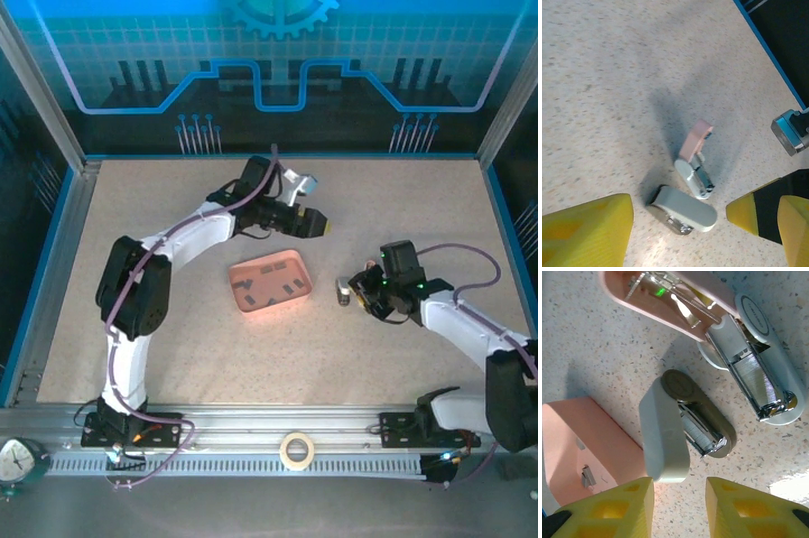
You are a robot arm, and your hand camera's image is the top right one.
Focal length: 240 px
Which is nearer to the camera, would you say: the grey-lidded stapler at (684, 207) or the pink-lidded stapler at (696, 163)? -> the grey-lidded stapler
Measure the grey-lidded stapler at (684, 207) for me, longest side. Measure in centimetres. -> 6.9 centimetres
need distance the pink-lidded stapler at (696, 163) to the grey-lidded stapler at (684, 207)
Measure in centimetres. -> 6.2 centimetres
